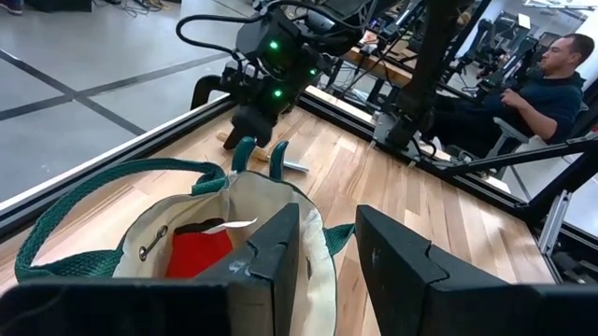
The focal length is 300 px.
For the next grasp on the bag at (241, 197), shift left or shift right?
Left.
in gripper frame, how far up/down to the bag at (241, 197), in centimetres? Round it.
Down: 7 centimetres.
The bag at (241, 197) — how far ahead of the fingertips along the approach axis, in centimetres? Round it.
16 centimetres.
